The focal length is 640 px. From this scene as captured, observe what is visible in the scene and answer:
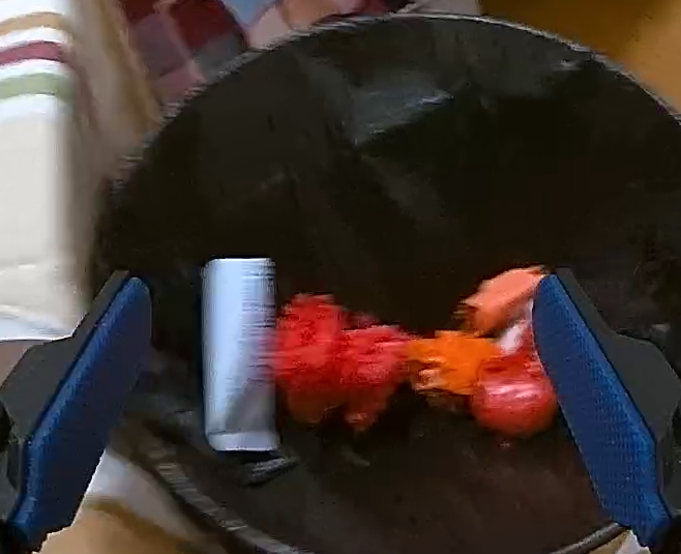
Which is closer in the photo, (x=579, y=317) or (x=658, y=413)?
(x=658, y=413)

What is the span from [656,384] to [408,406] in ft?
0.789

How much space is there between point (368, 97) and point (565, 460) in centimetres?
20.4

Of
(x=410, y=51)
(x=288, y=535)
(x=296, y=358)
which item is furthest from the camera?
(x=410, y=51)

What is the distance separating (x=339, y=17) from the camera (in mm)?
664

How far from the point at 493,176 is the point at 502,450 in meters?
0.144

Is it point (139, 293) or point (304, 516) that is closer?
point (139, 293)

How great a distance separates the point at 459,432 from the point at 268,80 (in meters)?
0.200

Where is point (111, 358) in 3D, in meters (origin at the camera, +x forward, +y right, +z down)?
(0.097, -0.036, 0.014)

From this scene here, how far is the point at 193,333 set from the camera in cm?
29.5

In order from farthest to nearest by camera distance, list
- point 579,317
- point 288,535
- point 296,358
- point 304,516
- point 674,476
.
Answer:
1. point 296,358
2. point 304,516
3. point 288,535
4. point 579,317
5. point 674,476

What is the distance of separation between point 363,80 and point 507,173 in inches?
3.62

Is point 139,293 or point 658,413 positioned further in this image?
point 139,293

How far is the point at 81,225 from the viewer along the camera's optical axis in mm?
186

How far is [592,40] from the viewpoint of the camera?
44.07 inches

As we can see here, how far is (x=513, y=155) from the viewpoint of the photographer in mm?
327

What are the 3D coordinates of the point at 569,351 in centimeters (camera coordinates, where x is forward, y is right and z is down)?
(10.0, 3.7, 1.3)

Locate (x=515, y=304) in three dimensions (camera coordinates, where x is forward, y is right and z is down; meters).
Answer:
(0.335, 0.093, 0.017)

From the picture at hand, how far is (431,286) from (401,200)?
0.053m

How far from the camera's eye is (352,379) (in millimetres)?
286

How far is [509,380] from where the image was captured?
296 mm

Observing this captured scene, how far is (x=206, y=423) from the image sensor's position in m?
0.276

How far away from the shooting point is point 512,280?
1.106 feet
